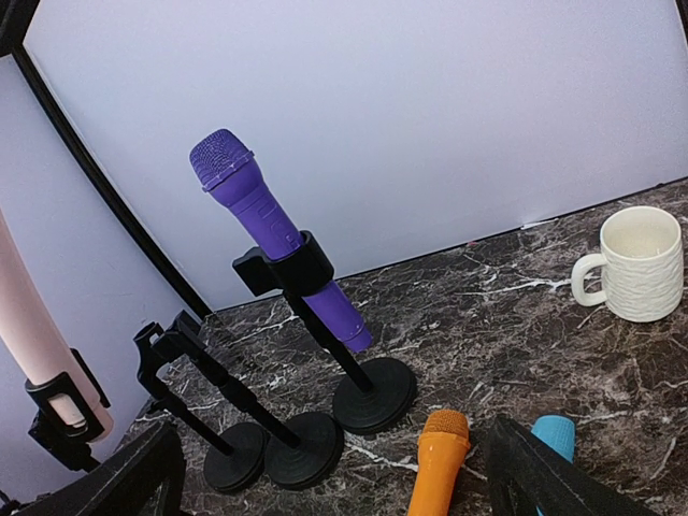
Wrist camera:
Q1. Tell me how far into the scene the pink microphone at (31, 328) sits, measured from the camera. Reply in plain English.
A1. The distance between the lens and the pink microphone at (31, 328) is 145 mm.

Q2. In three-dimensional space, how far apart are the spot at pixel (210, 440) and the pink microphone at (31, 328)? Reply in plain English.
A2. The distance separating the spot at pixel (210, 440) and the pink microphone at (31, 328) is roughly 343 mm.

Q3. Figure out whether the spot at pixel (55, 110) or the spot at pixel (593, 90) is nearer the camera. Reply in plain English.
A3. The spot at pixel (593, 90) and the spot at pixel (55, 110) differ in depth, and the closer of them is the spot at pixel (593, 90).

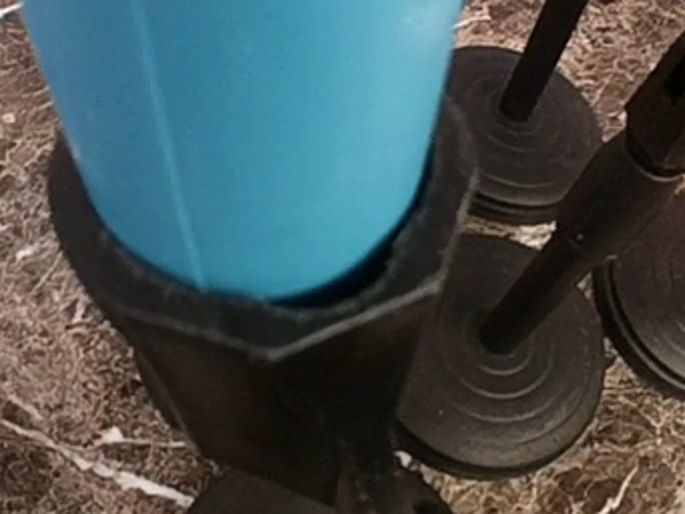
Q4. Tell me how far into the scene the spot at pixel (511, 201) sits, measured from the camera. Reply in plain English.
A4. The distance between the lens and the spot at pixel (511, 201) is 317 mm.

Q5. In three-dimensional space, how far apart are the spot at pixel (671, 350) and the spot at pixel (553, 370)? Reply in plain English.
A5. The distance separating the spot at pixel (671, 350) and the spot at pixel (553, 370) is roughly 62 mm.

Q6. Figure out whether the spot at pixel (655, 151) or the spot at pixel (85, 488) is nearer the camera. Reply in plain English.
A6. The spot at pixel (85, 488) and the spot at pixel (655, 151) differ in depth, and the closer of them is the spot at pixel (655, 151).

